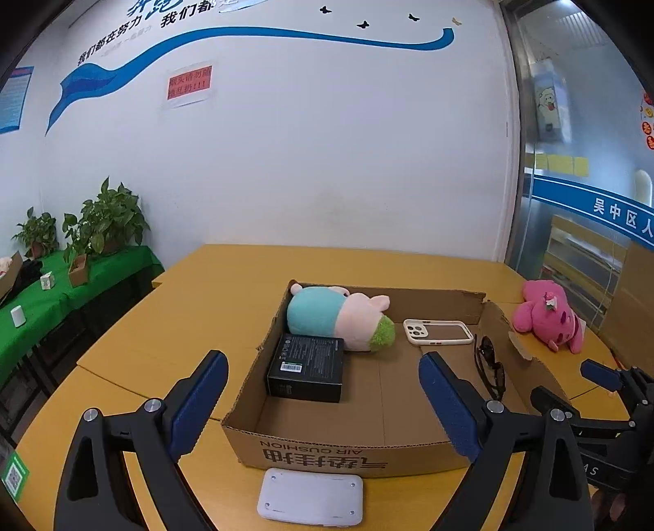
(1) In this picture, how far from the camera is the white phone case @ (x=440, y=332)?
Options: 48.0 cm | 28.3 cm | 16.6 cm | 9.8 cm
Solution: 48.0 cm
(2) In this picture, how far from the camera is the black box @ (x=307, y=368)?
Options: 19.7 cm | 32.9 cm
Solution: 32.9 cm
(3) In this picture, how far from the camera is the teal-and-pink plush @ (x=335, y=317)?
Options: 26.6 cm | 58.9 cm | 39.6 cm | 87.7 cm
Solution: 39.6 cm
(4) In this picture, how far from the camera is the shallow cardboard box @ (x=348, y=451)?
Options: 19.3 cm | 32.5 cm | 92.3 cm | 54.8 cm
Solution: 19.3 cm
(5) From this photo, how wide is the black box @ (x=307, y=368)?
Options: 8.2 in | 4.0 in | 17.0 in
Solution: 4.0 in
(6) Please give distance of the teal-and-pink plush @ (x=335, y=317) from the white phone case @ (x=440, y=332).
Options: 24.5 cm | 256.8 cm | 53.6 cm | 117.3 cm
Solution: 24.5 cm
